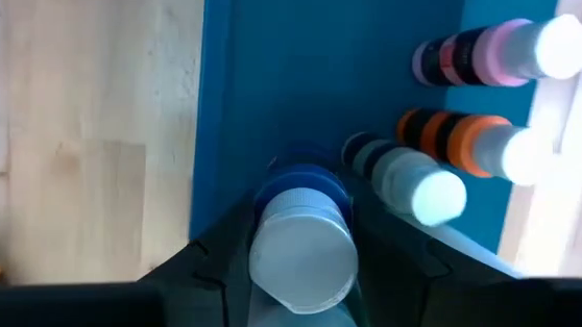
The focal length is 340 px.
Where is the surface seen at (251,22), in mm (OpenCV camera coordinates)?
(-26, -95, 224)

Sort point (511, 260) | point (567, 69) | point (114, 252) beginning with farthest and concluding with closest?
point (511, 260) > point (114, 252) > point (567, 69)

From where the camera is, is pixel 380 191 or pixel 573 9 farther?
pixel 573 9

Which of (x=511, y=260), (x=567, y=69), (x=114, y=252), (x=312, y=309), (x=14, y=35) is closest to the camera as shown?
(x=312, y=309)

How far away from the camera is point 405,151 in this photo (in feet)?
0.614

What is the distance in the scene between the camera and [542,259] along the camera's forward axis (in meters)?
0.304

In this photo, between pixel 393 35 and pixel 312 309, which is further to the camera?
pixel 393 35

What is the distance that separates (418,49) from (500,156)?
106 millimetres

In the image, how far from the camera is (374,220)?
89 mm

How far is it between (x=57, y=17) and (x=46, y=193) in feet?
0.385

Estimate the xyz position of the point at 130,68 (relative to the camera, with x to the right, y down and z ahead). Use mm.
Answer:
(-106, -63, 218)

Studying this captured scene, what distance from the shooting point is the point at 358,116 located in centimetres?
25.0

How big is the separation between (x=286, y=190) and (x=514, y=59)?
0.449ft

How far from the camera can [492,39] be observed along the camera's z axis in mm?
174

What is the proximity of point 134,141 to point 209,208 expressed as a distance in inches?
2.78

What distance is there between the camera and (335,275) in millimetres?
83

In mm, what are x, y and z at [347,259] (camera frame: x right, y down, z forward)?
(14, 23, 83)

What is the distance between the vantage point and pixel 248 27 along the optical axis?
8.82 inches

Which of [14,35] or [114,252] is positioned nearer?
[14,35]

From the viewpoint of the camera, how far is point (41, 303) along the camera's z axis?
0.107 ft

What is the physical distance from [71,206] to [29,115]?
0.067 metres

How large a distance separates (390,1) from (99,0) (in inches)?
7.59

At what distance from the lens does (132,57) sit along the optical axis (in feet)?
0.712
